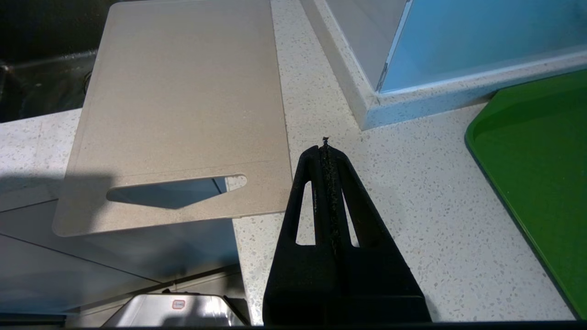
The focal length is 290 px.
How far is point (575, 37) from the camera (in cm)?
32.3
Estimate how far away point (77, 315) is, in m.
0.988
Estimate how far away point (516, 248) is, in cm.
28.4
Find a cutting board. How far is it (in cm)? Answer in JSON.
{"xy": [183, 101], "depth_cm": 36.5}
